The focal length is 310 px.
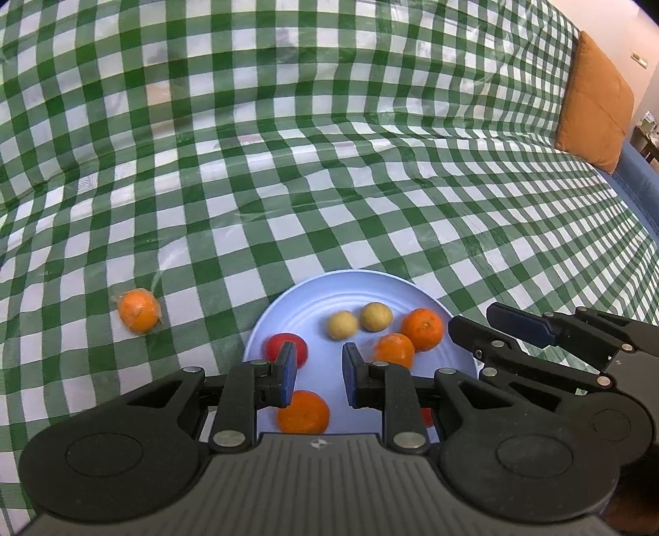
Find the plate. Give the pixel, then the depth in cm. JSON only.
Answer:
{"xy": [363, 289], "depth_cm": 28.1}

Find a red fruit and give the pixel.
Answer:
(427, 417)

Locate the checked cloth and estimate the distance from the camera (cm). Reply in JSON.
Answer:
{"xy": [330, 165], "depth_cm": 38.5}

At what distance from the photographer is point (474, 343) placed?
15.8cm

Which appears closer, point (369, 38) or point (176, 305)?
point (176, 305)

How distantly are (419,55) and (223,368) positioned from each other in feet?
1.80

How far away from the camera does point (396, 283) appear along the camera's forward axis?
0.28 metres

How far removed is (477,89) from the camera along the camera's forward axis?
1.600 ft

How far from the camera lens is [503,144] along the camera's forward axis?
1.735 feet

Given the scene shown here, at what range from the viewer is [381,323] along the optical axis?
0.26 metres

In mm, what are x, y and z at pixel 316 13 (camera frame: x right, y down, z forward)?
(-7, -374, 319)

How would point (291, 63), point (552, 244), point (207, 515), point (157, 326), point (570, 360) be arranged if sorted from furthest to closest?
point (552, 244)
point (291, 63)
point (570, 360)
point (157, 326)
point (207, 515)

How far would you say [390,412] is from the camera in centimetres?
7.1

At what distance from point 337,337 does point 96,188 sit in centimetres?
36.7

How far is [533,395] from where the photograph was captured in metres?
0.10

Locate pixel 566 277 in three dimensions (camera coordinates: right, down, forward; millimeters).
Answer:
(374, 4, 356)

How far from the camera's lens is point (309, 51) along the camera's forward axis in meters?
0.36

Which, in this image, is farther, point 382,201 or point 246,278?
point 382,201

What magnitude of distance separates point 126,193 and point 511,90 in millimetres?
782

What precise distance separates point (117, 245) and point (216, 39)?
0.29 m
